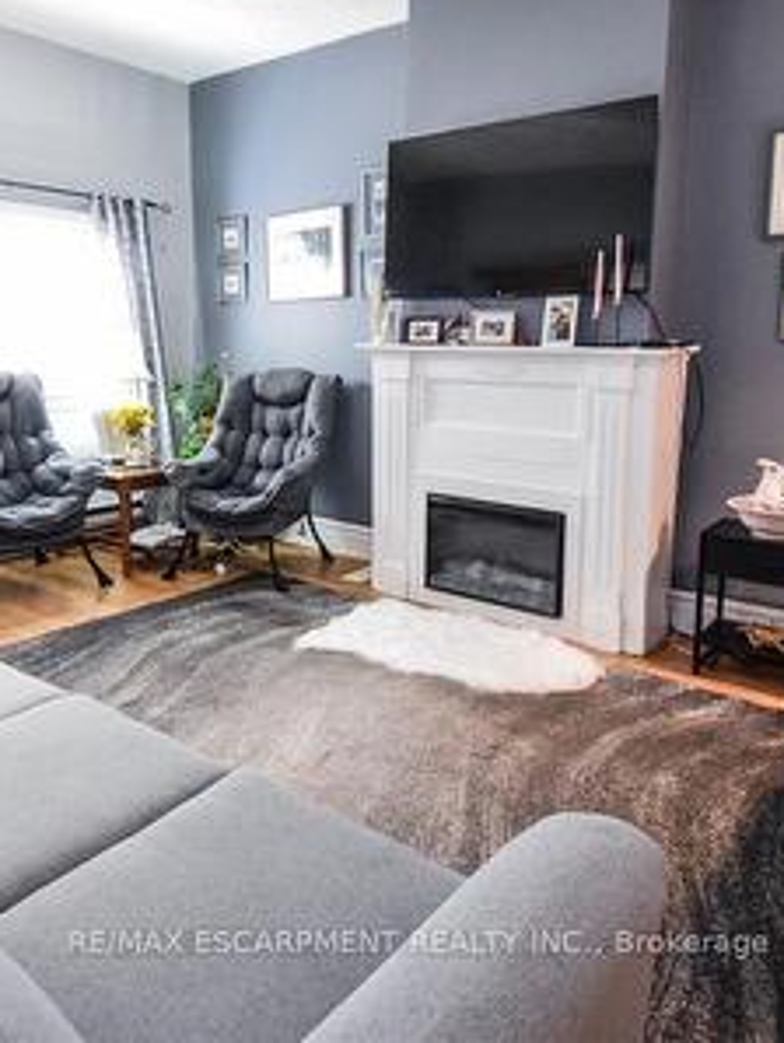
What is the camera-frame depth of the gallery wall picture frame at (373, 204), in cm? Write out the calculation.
Edges: (373, 167), (373, 240)
True size across the line of sight ~ 39.0 cm
Size in the image = 240 - 167 = 73 px
Focal length ~ 790 px
Depth = focal length * true size / size in the image = 790 * 39.0 / 73 = 422.1 cm
